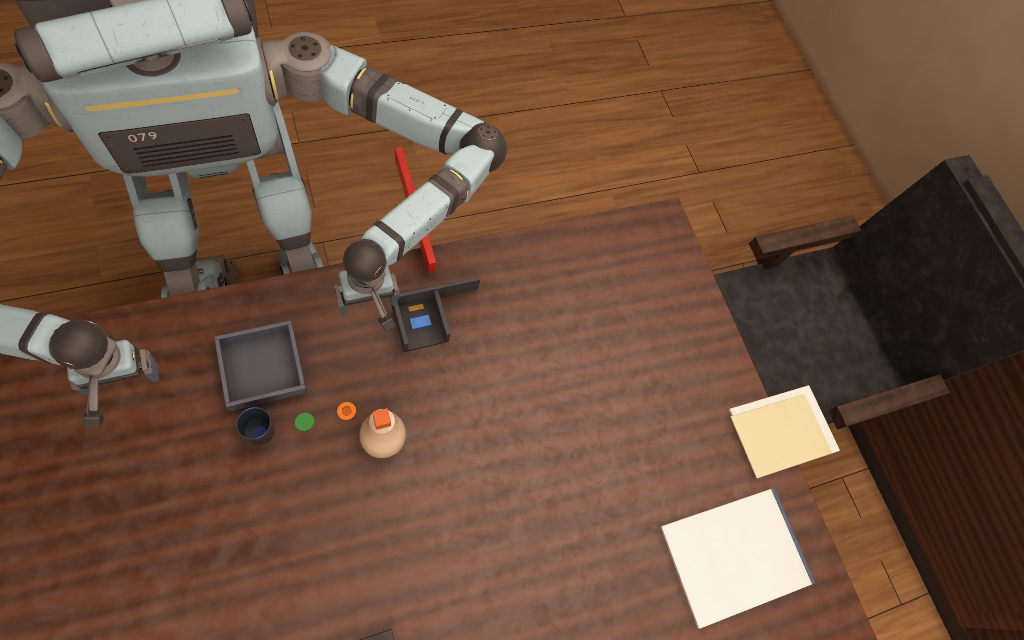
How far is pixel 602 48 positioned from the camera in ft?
10.564

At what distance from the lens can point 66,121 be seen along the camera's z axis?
4.185ft

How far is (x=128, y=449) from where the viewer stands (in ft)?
4.871

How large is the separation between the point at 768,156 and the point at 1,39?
336.7cm

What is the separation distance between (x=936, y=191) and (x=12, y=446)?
241.9 centimetres

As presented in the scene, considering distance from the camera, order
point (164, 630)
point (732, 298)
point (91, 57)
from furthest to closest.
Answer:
point (732, 298)
point (164, 630)
point (91, 57)

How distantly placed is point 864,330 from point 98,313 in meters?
2.257

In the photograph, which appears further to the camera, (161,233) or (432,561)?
(161,233)

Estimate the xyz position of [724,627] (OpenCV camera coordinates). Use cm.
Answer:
(50.4, 72.9, 155.4)

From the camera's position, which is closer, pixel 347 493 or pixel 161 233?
pixel 347 493

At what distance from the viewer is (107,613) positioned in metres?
1.360

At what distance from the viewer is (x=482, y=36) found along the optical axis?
3.120m

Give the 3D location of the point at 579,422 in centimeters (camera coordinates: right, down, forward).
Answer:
(17.4, 26.4, 168.7)

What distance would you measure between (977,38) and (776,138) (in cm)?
84.7

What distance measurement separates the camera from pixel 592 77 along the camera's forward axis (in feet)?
10.294

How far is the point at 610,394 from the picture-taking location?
1.730 meters

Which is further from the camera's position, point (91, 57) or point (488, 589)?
point (488, 589)

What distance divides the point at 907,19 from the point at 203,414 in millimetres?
3159

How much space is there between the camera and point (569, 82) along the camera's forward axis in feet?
10.176

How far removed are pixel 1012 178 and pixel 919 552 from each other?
58.89 inches

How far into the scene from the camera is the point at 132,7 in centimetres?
111.0

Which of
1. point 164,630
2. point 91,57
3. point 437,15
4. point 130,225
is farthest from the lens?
point 437,15

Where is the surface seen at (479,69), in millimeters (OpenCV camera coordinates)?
(-151, -1162, 3041)
